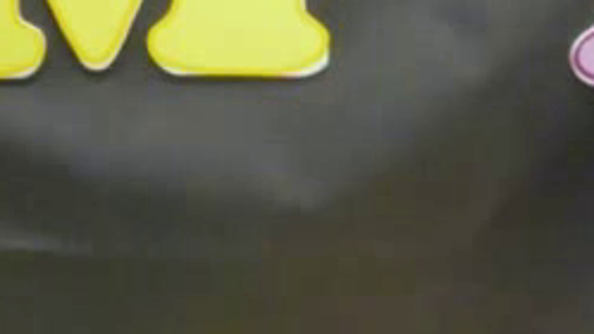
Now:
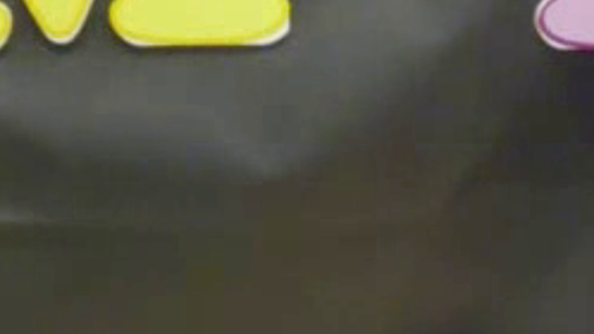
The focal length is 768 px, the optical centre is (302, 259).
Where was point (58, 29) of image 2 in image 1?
[94, 55]
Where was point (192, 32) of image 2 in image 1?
[230, 62]
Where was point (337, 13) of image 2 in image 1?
[376, 45]
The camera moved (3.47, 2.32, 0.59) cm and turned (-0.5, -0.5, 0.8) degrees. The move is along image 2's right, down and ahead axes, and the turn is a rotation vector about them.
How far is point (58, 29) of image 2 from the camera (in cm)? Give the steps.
Same point in image 1: (94, 55)
Lens distortion: too large to triangulate
Estimated depth ≈ 60.8 cm
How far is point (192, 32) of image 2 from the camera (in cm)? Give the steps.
Same point in image 1: (230, 62)
Lens distortion: too large to triangulate
Estimated depth ≈ 61.9 cm
